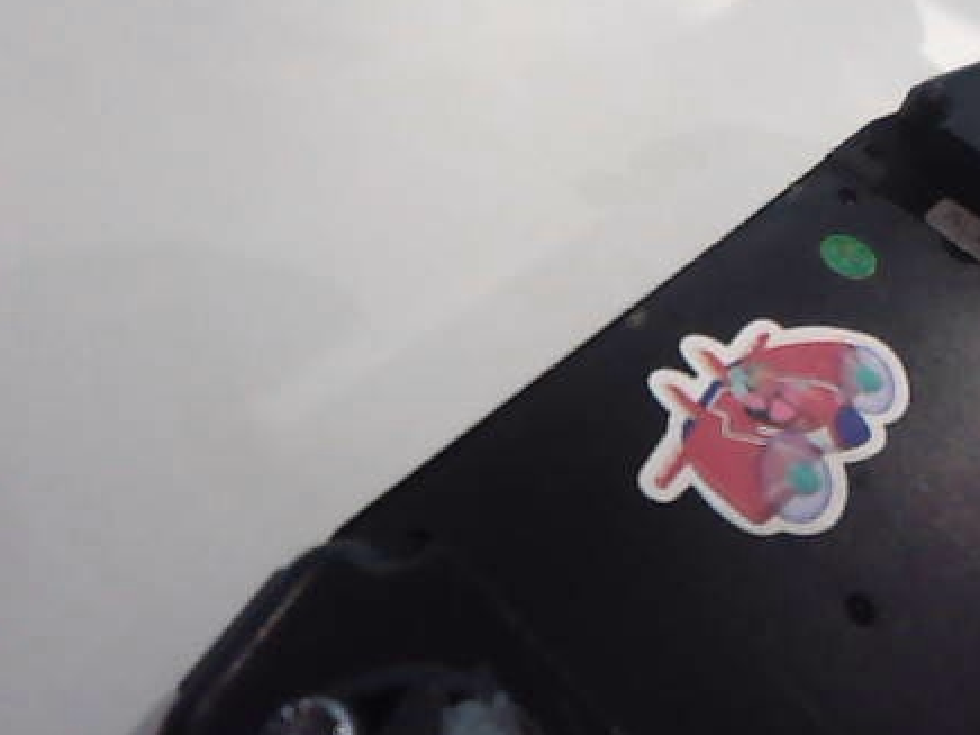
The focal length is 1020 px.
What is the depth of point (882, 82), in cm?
25.3
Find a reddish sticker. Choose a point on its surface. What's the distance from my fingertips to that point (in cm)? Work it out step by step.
Where the fingertips would meet: at (452, 706), depth ~ 9.5 cm
Reddish sticker: at (774, 407), depth ~ 15.8 cm
Forward = object depth - fingertip depth = 15.8 - 9.5 = 6.3 cm
Right of the fingertips ~ 4.4 cm
Down from the fingertips ~ -2.1 cm
Total distance = sqrt(forward**2 + right**2 + down**2) = sqrt(6.3**2 + 4.4**2 + (-2.1)**2) = 8.0 cm
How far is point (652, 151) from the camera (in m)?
0.22
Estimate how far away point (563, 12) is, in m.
0.24
